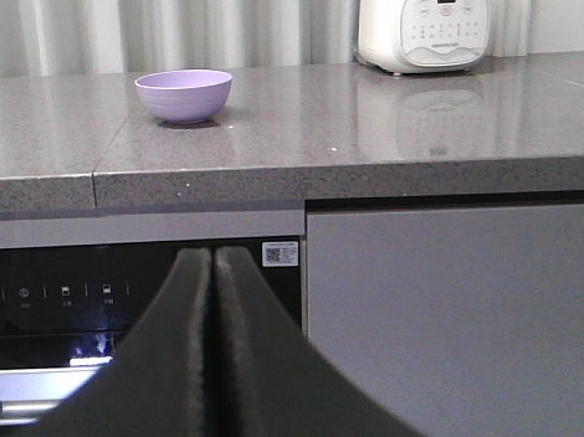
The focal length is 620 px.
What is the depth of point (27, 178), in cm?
64.7
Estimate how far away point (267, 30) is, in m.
1.258
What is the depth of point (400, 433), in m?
0.063
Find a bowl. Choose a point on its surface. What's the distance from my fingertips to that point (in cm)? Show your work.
Where the fingertips would meet: at (214, 293), depth ≈ 12.0 cm
Bowl: at (180, 96), depth ≈ 77.2 cm
Ahead = object depth - fingertip depth = 77.2 - 12.0 = 65.2 cm
Right of the fingertips ≈ -4.1 cm
Down from the fingertips ≈ -8.5 cm
Total distance = √(ahead² + right² + down²) = √(65.2² + (-4.1)² + (-8.5)²) = 65.9 cm
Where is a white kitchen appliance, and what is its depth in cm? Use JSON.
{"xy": [423, 16], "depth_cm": 100.7}
